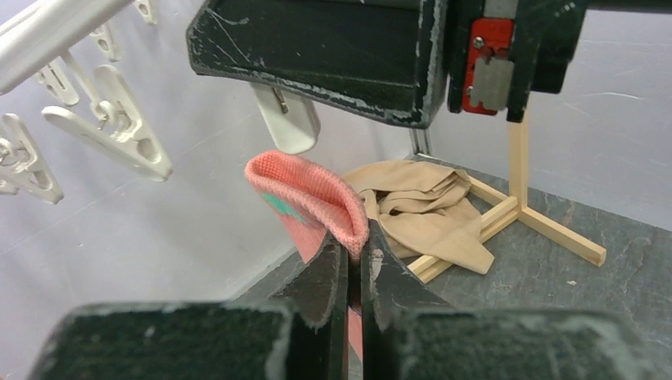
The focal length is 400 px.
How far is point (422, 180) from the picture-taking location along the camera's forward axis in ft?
2.16

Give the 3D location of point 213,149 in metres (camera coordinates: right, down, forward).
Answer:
(-0.171, -0.057, 0.568)

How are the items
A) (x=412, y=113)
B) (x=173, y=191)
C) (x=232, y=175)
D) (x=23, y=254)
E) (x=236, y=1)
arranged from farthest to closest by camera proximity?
(x=232, y=175), (x=173, y=191), (x=23, y=254), (x=236, y=1), (x=412, y=113)

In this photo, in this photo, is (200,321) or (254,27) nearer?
(200,321)

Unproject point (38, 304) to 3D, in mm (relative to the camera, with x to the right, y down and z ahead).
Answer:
(-351, 135, 494)

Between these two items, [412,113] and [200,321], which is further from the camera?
[412,113]

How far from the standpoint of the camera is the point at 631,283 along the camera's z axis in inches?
18.07

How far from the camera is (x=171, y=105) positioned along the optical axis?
0.52 meters

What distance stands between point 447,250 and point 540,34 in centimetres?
49.3

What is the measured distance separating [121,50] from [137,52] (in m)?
0.02

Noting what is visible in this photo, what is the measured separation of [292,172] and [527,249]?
0.49m

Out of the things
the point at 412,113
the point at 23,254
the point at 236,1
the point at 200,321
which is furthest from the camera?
the point at 23,254

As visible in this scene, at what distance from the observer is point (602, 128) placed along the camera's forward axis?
21.10 inches

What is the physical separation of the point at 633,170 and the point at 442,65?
2.000ft

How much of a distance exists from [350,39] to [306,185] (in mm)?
71

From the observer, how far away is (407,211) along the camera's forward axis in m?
0.61

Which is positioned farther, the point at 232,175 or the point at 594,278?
the point at 232,175

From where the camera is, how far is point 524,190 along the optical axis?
0.56 metres

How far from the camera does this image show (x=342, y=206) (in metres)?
0.14

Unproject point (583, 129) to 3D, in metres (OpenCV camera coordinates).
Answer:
(0.368, -0.090, 0.559)

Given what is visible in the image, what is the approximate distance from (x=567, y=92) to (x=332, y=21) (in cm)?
57.7

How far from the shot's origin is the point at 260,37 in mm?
105

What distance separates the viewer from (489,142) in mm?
708
